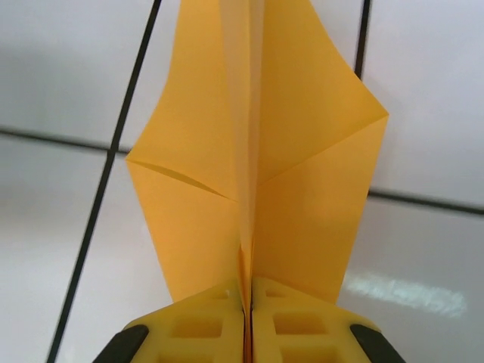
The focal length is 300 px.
The sideways and vertical offset from the gripper's axis to the paper located at x=252, y=158 is 0.2 cm right and 2.6 cm up.
The paper located at x=252, y=158 lies ahead of the gripper tips, along the gripper axis, by 4.9 cm.
